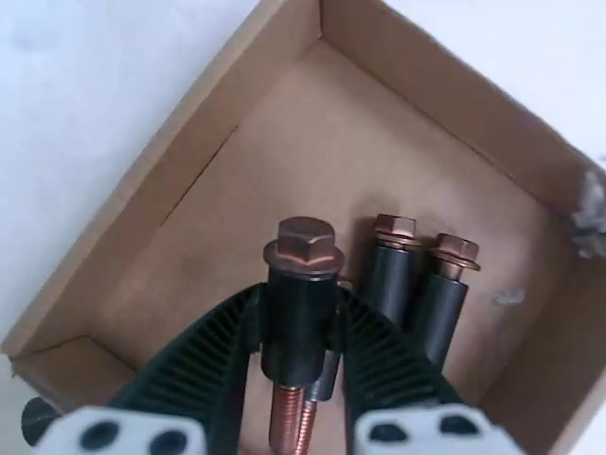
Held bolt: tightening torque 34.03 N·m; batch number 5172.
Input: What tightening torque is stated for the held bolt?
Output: 34.03 N·m
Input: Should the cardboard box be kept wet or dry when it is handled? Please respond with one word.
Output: Dry
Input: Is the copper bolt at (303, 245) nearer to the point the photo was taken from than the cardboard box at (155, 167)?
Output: yep
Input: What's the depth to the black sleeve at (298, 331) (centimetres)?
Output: 12.0
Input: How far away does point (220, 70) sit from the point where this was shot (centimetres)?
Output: 13.5
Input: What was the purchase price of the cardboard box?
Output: The price of the box cannot be determined from the photograph.
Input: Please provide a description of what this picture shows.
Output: A gripper with black fingers holds a copper-coloured bolt fitted with a black sleeve above an open cardboard box containing similar bolts, which rests on a white surface.
